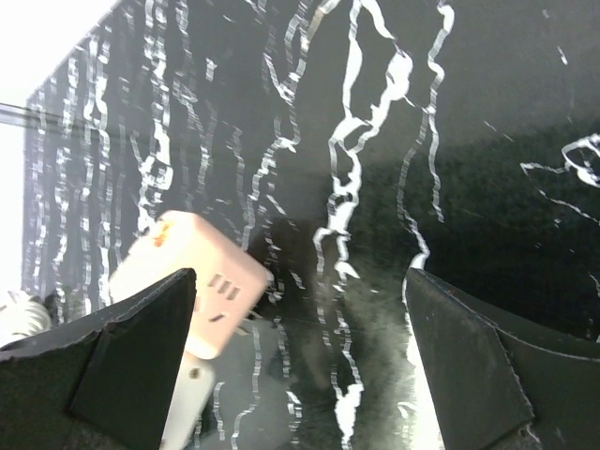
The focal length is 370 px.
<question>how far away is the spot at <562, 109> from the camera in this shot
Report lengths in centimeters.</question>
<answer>12.6 centimeters.</answer>
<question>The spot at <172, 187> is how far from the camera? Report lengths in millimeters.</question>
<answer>303 millimeters.</answer>
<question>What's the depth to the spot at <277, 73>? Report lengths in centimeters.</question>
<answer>22.3 centimeters.</answer>
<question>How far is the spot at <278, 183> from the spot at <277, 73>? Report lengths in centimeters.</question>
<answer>6.8 centimeters.</answer>
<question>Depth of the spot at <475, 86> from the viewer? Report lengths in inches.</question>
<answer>5.7 inches.</answer>
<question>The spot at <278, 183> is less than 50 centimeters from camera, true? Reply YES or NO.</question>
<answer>YES.</answer>
